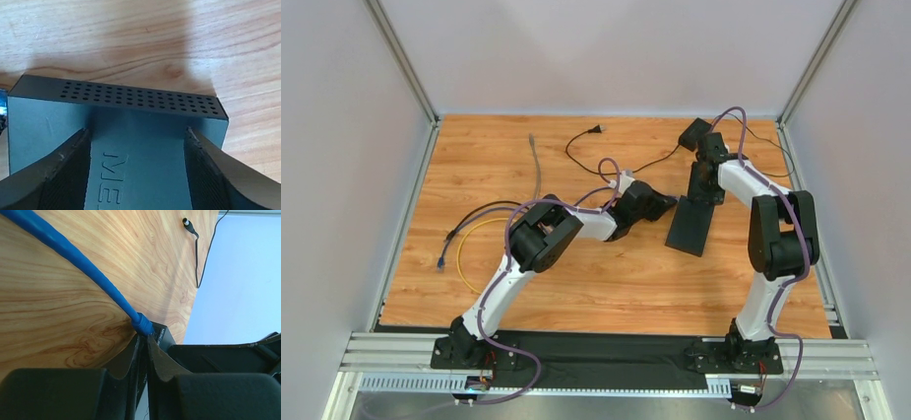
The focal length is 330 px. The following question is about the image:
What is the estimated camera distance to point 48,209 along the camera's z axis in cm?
8.3

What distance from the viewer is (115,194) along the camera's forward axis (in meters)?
0.17

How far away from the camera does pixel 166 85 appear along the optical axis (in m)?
0.17

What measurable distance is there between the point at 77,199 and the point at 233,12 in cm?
10.6

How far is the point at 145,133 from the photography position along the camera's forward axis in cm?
15.3

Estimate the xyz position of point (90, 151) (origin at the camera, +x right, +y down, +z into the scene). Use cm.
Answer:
(-2.2, 2.0, 14.7)

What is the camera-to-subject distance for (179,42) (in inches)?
6.24

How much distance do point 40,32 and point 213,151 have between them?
97 millimetres

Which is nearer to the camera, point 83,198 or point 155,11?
point 83,198

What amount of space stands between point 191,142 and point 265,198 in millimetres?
60

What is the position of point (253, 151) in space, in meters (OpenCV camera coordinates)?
(0.064, 0.026, 0.189)

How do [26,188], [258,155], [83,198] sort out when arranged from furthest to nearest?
[258,155] → [83,198] → [26,188]

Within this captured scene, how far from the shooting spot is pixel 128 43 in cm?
15.8

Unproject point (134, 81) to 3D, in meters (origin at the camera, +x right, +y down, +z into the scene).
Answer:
(-0.003, -0.012, 0.167)

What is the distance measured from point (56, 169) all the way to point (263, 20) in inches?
4.59

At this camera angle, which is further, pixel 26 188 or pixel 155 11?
pixel 155 11

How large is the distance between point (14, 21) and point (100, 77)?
0.156 feet

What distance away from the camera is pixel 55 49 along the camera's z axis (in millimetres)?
158

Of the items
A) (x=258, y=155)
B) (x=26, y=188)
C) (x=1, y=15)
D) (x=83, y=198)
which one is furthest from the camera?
(x=258, y=155)

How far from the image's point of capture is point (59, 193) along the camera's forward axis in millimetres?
93

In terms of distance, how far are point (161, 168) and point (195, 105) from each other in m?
0.04

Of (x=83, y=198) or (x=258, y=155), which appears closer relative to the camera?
(x=83, y=198)

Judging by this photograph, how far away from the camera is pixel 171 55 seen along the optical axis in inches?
6.35
